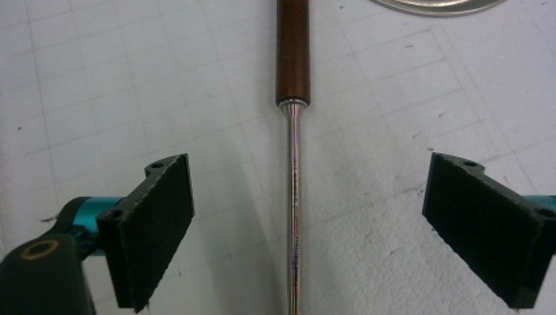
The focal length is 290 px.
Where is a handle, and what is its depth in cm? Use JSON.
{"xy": [293, 54], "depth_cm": 14.1}
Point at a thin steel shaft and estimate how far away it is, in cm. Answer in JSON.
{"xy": [293, 106], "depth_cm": 14.0}
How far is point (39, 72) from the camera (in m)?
0.153
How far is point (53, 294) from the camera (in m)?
0.045
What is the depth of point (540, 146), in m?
0.145
